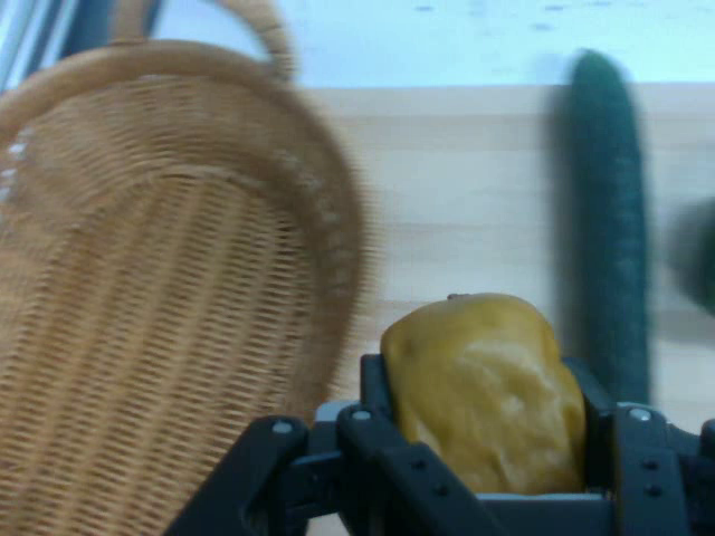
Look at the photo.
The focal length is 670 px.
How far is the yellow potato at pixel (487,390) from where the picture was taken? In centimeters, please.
Roughly 14.7 cm.
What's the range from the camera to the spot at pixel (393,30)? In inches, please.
Depth: 17.1 in.
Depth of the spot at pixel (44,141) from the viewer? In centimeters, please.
Maybe 40.4 cm.
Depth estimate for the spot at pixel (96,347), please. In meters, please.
Somewhere near 0.403 m.
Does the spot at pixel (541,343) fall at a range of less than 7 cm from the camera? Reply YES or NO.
NO.
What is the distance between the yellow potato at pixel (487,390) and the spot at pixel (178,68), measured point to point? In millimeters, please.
roughly 305 mm
